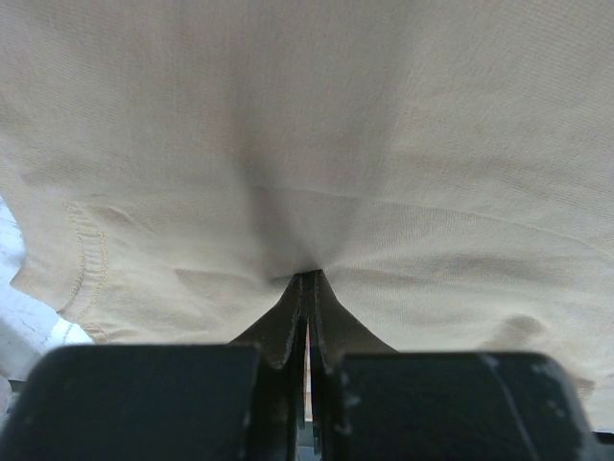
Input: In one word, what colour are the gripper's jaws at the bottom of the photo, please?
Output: Black
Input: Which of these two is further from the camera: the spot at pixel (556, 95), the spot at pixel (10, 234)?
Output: The spot at pixel (10, 234)
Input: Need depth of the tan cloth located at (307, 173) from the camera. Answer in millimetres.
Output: 111 mm
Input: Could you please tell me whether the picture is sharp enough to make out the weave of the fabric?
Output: Yes, fairly sharp
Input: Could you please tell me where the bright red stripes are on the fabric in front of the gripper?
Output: The fabric has no bright red stripes; it is a plain tan colour.
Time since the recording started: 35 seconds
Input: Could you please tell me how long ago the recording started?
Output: 35 seconds ago
